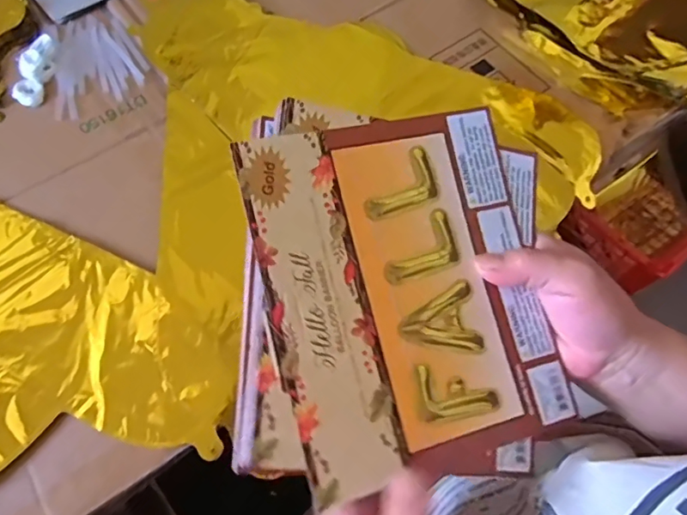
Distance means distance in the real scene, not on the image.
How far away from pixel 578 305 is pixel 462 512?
0.535 feet

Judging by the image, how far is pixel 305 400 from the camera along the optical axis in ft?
0.860

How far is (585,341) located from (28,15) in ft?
1.841

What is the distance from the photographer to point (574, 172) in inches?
18.14

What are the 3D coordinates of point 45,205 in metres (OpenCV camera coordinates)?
(-0.243, -0.042, 0.394)

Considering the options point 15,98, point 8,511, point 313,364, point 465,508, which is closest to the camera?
point 313,364

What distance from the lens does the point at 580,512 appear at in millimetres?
264

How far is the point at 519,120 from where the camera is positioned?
1.553ft

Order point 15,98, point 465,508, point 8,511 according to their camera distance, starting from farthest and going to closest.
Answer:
point 15,98 > point 465,508 > point 8,511

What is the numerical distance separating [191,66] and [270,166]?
253mm

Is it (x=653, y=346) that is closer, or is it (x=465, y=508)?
(x=653, y=346)

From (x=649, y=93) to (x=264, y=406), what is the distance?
43.5 centimetres

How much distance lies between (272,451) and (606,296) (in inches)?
7.82

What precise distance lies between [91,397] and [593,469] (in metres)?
0.301

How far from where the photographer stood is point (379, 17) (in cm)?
51.8

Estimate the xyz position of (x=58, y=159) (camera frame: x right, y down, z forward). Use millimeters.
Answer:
(-244, -84, 415)

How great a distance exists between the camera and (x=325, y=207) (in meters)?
0.283

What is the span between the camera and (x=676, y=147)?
86.2cm

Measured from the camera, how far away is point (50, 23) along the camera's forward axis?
0.487 metres

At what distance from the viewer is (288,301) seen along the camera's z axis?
266mm

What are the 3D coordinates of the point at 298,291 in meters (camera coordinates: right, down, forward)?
(-0.025, 0.018, 0.270)

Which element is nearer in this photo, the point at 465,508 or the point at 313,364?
the point at 313,364
